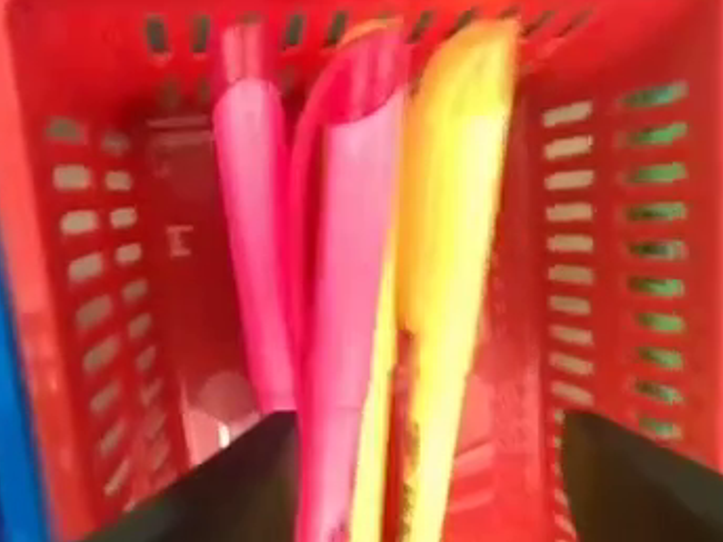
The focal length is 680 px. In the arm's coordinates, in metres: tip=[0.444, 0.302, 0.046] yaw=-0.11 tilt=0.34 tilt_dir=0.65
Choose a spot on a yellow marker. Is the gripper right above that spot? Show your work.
Yellow marker: pixel (442, 261)
Spot straight below the gripper: (406, 419)
Error right in the picture ~ 0.003 m
Error up in the picture ~ 0.029 m
Picture right, in the arm's axes = (cos(yaw), sin(yaw)) = (cos(-0.11), sin(-0.11)) = (0.994, -0.110)
Picture up, in the arm's axes = (-sin(yaw), cos(yaw)) = (0.110, 0.994)
Move = error right * picture right + error up * picture up = 0.003 * (0.994, -0.110) + 0.029 * (0.110, 0.994) = (0.006, 0.028) m
Goal = tip + move = (0.444, 0.302) + (0.006, 0.028) = (0.450, 0.330) m
Length of the move = sqrt(0.006**2 + 0.028**2) = 0.029 m
Lined up (within 0.02 m)? 0.029 >= 0.02, so no
